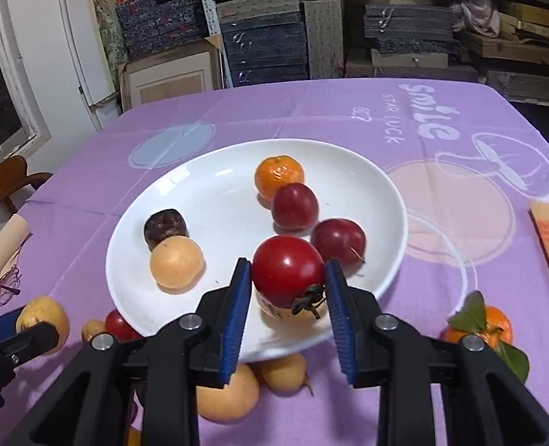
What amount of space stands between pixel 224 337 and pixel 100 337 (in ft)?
0.116

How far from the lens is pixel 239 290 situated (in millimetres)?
98

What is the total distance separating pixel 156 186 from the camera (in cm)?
30.2

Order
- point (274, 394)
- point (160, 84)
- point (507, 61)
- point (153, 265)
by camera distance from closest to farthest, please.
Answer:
point (274, 394)
point (153, 265)
point (507, 61)
point (160, 84)

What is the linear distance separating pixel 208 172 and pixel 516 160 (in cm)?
40.2

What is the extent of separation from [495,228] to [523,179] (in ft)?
0.371

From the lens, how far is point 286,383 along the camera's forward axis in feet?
0.518

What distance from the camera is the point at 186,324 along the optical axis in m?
0.077

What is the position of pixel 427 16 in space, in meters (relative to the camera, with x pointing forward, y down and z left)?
(0.894, -0.868, -0.653)

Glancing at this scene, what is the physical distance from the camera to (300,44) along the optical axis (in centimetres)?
114.7

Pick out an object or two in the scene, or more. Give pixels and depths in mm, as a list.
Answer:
- red tomato (287, 270): 114 mm
- white plate (206, 186): 324 mm

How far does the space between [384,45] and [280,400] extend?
130.3cm

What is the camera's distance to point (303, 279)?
11.3 cm

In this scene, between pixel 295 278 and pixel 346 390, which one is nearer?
pixel 295 278

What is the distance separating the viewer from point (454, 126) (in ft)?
1.200

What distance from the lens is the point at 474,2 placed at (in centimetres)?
79.5

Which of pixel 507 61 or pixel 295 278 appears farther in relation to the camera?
pixel 507 61

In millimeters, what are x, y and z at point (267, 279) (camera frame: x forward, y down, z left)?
(116, 23, 3)
